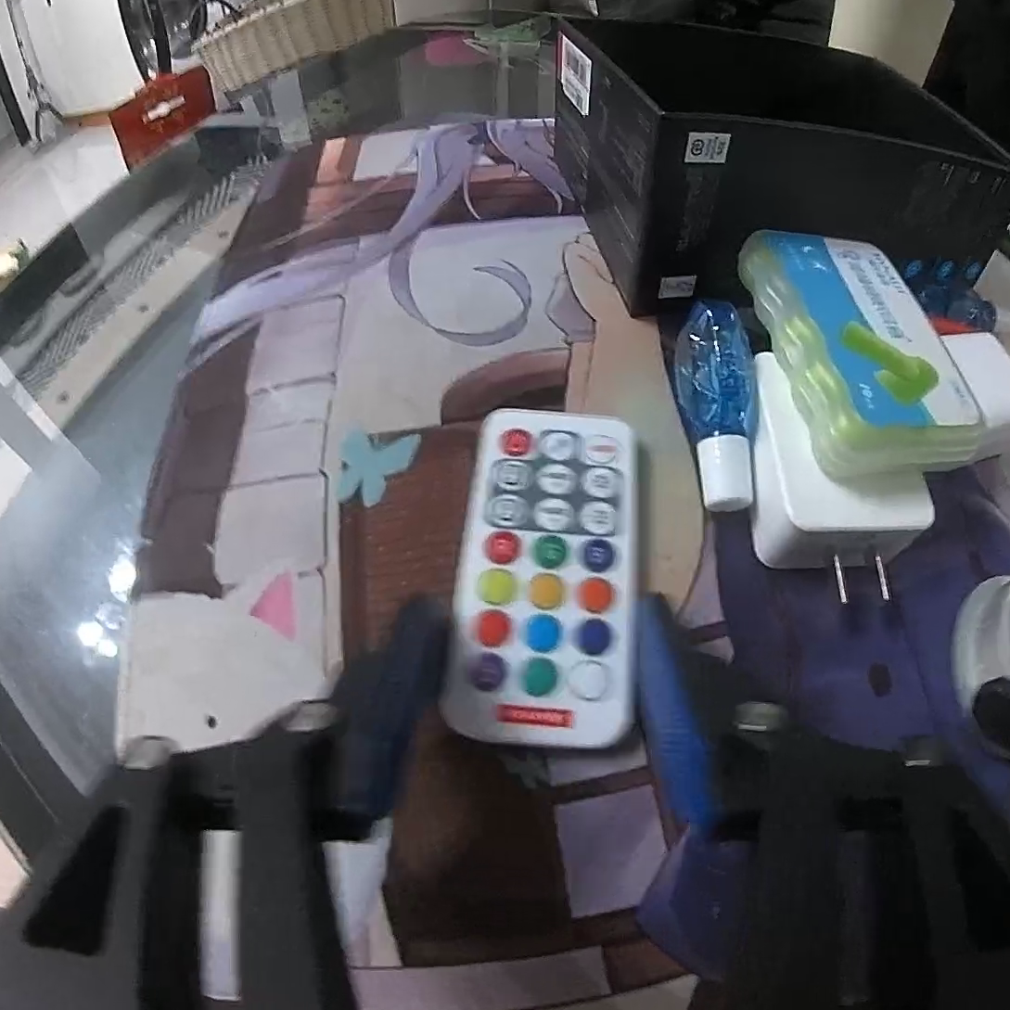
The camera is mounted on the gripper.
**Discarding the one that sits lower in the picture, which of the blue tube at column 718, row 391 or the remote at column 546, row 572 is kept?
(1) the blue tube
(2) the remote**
(1) the blue tube

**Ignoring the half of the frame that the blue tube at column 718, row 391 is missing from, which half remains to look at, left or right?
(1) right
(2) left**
(1) right

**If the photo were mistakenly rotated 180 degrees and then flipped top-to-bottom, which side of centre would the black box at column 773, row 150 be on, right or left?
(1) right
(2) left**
(2) left

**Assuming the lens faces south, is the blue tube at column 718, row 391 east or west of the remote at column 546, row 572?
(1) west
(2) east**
(1) west

